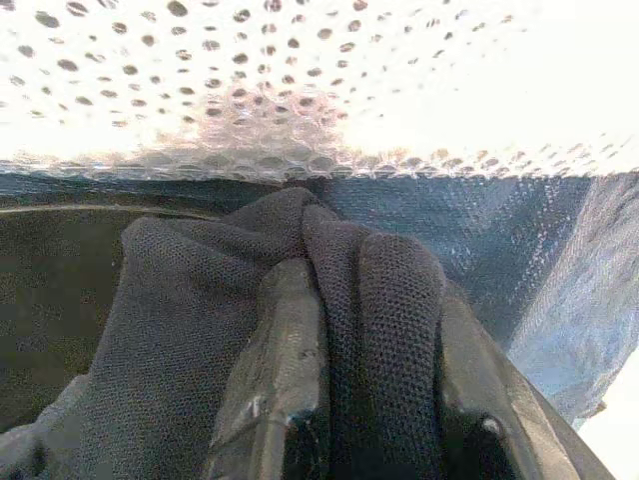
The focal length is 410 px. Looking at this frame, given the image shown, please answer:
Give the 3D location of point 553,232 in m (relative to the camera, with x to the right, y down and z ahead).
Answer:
(0.113, -0.003, 0.195)

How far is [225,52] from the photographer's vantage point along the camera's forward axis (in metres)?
0.097

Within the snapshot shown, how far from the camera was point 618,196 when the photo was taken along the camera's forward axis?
0.188 m

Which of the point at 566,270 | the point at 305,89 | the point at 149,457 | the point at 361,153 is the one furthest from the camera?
the point at 566,270

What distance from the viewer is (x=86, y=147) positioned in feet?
0.378

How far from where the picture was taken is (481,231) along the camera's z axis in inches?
7.45

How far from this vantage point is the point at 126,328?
0.101m

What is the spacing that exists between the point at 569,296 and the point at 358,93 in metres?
0.211

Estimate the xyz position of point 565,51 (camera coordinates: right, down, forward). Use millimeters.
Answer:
(67, -51, 110)

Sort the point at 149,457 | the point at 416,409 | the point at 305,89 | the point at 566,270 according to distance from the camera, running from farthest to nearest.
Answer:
the point at 566,270
the point at 305,89
the point at 149,457
the point at 416,409

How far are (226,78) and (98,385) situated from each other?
81 mm

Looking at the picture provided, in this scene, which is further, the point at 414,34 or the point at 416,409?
the point at 414,34

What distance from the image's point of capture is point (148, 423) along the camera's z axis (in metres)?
0.088

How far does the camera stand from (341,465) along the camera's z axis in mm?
61

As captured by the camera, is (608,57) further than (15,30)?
Yes

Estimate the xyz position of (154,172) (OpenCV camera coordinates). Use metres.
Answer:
(-0.052, -0.020, 0.126)

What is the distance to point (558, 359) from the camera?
29.1 centimetres

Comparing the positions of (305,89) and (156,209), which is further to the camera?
(156,209)

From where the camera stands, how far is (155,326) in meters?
0.101

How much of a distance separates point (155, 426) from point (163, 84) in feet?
0.267

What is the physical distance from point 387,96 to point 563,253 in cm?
15.3

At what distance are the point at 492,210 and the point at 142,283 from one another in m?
0.146

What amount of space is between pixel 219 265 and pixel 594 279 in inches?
9.53
